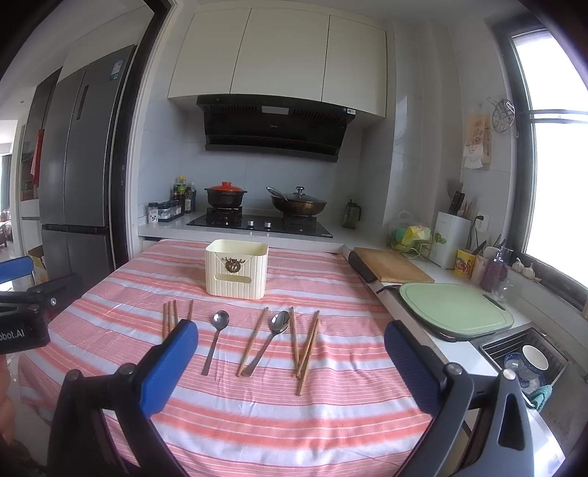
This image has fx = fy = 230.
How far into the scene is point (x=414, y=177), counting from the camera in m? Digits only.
1.049
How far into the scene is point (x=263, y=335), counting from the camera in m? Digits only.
0.457
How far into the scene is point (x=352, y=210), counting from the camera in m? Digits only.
1.453
